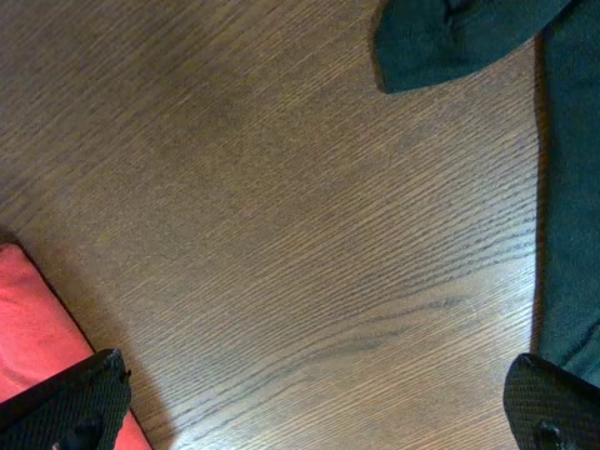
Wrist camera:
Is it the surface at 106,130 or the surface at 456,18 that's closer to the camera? The surface at 456,18
